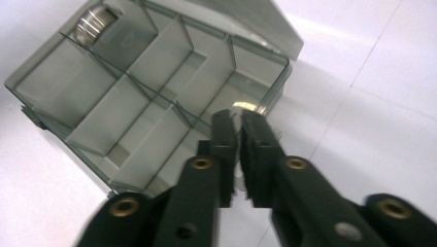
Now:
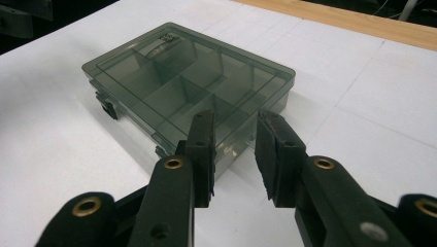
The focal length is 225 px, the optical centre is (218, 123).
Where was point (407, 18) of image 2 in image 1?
out of view
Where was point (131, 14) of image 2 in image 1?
out of view
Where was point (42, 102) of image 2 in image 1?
out of view
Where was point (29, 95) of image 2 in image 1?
out of view
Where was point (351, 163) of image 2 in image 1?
[375, 171]
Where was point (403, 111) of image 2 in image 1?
out of view
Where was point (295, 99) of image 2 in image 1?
[295, 77]
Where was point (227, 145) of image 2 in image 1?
hidden
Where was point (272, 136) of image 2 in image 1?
on the gripper
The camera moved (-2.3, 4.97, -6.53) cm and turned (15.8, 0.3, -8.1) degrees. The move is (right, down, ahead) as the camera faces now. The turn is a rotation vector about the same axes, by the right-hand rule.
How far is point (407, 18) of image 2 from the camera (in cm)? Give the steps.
Match in image 1: out of view, so can't triangulate
Depth by eye ≈ 127.7 cm
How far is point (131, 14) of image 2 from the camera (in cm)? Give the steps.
Match in image 1: out of view, so can't triangulate
Depth by eye ≈ 45.0 cm
